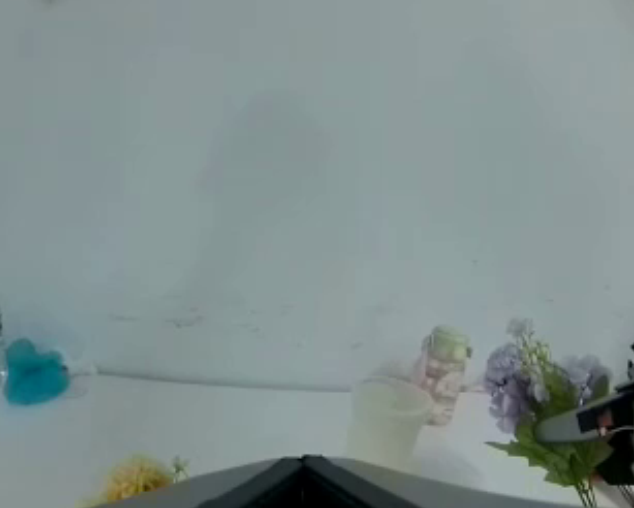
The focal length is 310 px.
Checking: how far is the spot at pixel column 517, row 213 from my camera right now?

Around 68.8 cm

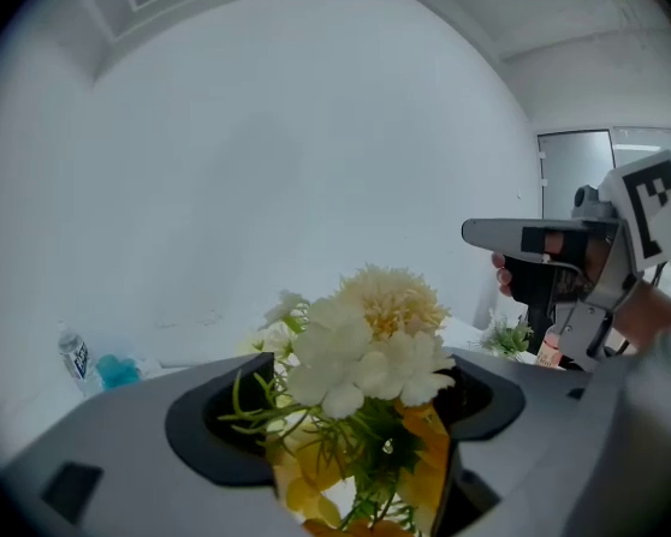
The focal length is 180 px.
Checking: how far is the spot at pixel column 279, row 220 from my camera right now?

Around 42.5 cm

